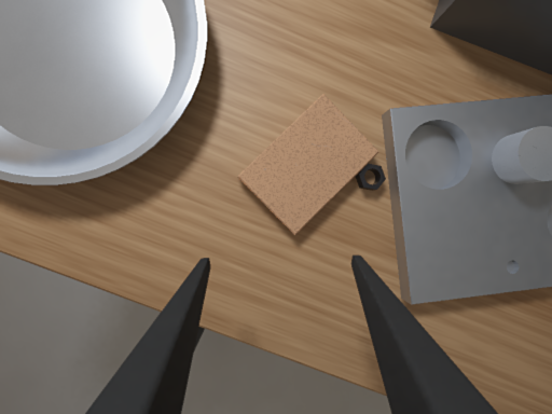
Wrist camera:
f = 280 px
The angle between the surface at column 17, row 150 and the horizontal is 35 degrees.
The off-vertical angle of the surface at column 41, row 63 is 90 degrees.
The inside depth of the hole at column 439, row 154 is 1.1 centimetres.
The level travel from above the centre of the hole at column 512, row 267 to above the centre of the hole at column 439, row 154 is 8.9 centimetres.
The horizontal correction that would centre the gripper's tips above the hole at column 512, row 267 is 15.6 centimetres.
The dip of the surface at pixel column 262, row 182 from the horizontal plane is 0 degrees.
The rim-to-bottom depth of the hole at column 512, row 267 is 0.3 centimetres.
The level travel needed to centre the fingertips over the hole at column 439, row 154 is 12.2 centimetres.
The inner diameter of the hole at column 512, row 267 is 0.9 centimetres.
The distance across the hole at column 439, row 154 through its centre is 4.5 centimetres.
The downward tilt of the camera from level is 87 degrees.
